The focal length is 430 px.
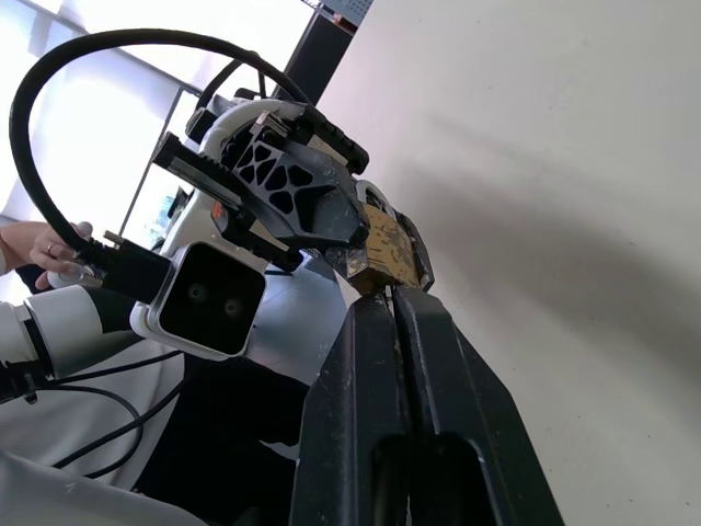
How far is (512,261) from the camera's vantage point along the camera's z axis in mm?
232

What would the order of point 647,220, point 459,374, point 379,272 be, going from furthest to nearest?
point 647,220 > point 379,272 > point 459,374

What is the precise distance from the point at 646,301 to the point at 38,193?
0.23 metres

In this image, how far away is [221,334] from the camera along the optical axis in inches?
7.49

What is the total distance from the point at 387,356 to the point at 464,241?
0.22 meters

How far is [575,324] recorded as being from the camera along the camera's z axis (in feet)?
0.62

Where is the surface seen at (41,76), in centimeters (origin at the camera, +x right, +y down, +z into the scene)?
(-10.2, -6.1, 14.0)

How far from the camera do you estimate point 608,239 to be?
0.19 meters

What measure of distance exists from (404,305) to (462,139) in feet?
0.87

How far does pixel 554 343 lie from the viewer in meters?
0.19

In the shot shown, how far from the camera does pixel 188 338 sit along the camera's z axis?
18.5 cm

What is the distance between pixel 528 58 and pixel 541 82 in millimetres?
33

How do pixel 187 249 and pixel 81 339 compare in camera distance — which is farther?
pixel 81 339

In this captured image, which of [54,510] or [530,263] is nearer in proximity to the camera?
[530,263]

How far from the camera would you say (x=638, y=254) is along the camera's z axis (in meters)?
0.18

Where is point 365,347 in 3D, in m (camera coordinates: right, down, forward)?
(0.003, 0.014, 0.069)

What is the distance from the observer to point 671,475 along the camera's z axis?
5.55 inches
